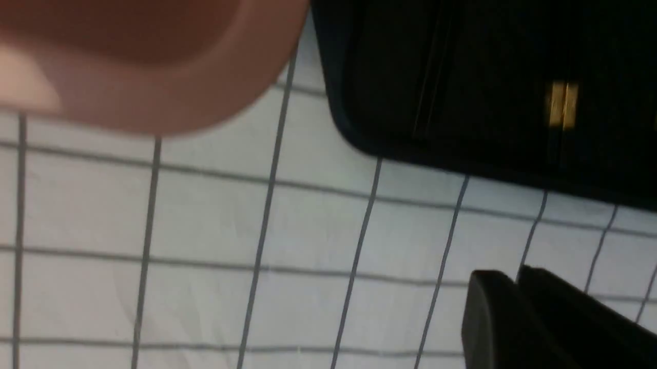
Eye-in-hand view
Along the camera's viewing axis, point <78, 299> is 8.1 inches out.
A straight line from point <262, 245> to the box located at <154, 77> would be 4.9 inches long.
The distance between the camera and the box located at <154, 77> comes out to 4.2 inches.
Measured from the camera, point <383, 181> is 9.0 inches away.
Of the two, point <262, 245> and point <509, 271>, the one nearest the camera is point <262, 245>.
